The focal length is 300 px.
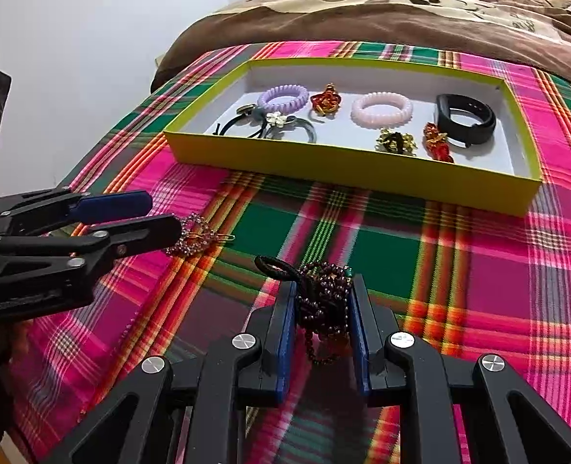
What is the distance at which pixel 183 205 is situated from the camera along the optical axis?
21.6 centimetres

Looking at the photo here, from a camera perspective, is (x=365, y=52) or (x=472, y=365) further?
(x=365, y=52)

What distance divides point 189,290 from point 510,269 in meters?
0.186

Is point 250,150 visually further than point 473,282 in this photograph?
Yes

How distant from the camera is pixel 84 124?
45.89 inches

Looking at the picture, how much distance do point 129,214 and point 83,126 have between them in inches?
55.59

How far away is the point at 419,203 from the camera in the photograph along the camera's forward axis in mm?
174

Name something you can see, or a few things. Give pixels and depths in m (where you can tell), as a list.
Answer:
- clip (197, 235): 0.193 m
- yellow-green tray (345, 169): 0.181 m
- dark red bead bracelet (325, 306)

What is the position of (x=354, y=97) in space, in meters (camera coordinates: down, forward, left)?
(-0.130, 0.263, -0.065)

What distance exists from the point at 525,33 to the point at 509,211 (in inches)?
34.99

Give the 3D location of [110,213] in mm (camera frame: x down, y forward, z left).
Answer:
(-10, 178, 119)

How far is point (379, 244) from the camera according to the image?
164 millimetres

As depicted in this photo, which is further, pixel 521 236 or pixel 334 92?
pixel 334 92

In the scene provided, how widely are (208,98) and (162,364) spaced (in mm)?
261

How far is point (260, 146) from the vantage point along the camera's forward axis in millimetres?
194

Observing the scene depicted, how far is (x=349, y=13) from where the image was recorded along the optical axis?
0.655 m

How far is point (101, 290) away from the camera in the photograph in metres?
0.182

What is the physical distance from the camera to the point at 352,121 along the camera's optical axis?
23.8 centimetres
